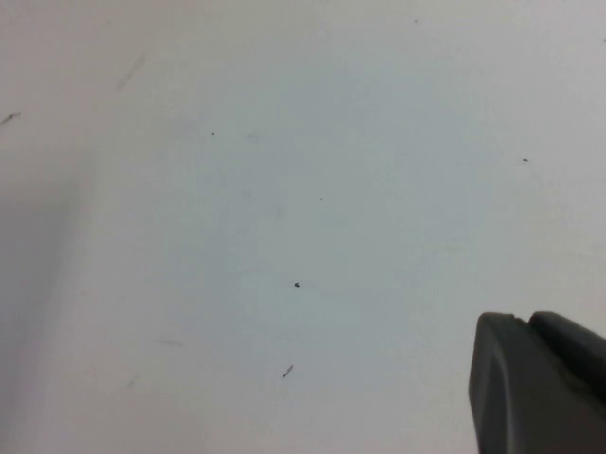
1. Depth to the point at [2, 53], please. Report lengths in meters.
I'd estimate 0.45 m.
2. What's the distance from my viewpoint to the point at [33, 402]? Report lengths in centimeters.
I'd estimate 28 cm.
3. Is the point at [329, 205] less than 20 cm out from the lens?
no
